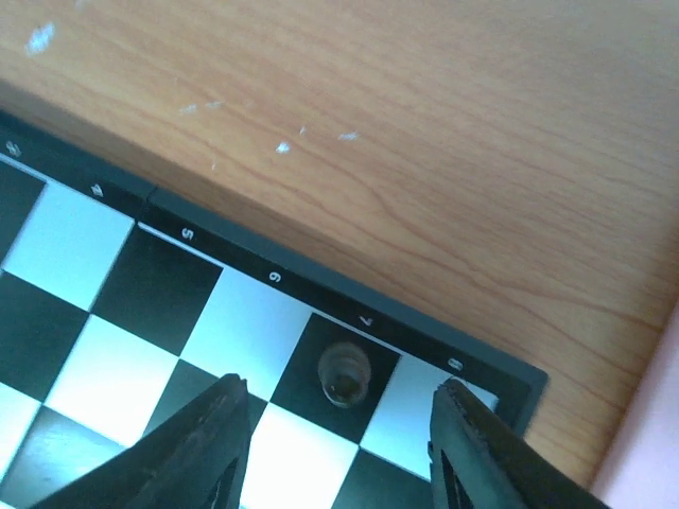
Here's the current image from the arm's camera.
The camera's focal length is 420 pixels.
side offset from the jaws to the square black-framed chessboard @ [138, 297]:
66 mm to the left
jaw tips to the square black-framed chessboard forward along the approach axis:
40 mm
